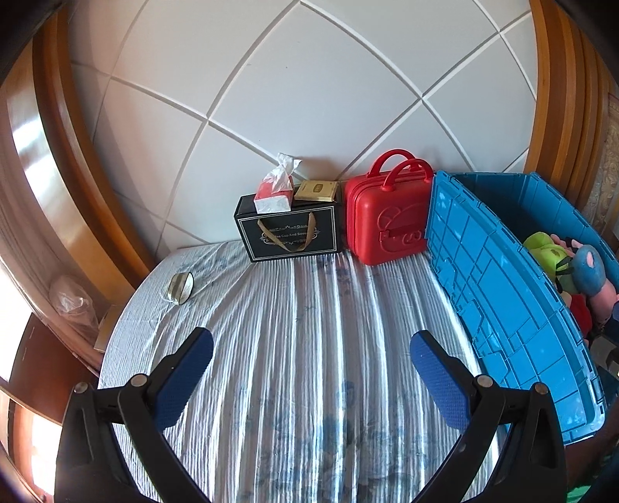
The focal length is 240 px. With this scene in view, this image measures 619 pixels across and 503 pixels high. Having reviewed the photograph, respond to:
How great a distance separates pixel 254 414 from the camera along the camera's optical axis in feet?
1.373

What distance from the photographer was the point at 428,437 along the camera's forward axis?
33.2 centimetres

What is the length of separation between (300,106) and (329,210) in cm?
29.6

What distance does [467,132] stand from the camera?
1.753ft

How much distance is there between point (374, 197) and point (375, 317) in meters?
0.284

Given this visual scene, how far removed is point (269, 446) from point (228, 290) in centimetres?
44.5

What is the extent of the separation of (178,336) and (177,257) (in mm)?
356

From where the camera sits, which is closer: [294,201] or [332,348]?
[332,348]

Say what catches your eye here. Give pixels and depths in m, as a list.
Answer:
- black gift box (288, 231): 0.657 m
- striped bed sheet (309, 329): 0.554 m
- gold box (315, 191): 0.624 m
- tissue pack (272, 191): 0.564 m
- blue plastic crate (503, 279): 0.284 m
- red case (387, 220): 0.541 m

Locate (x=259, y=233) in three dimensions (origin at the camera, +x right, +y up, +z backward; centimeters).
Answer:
(-14.1, 8.1, -65.6)

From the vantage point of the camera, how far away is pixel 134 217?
0.751 metres

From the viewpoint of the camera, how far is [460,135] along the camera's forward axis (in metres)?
0.546

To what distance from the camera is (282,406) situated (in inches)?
16.85

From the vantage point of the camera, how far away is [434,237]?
51.1 cm

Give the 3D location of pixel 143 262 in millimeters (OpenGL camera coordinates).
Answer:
(-657, -3, -778)

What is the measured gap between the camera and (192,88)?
1.510 feet

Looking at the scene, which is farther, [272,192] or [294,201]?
[294,201]

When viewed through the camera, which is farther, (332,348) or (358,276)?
(358,276)
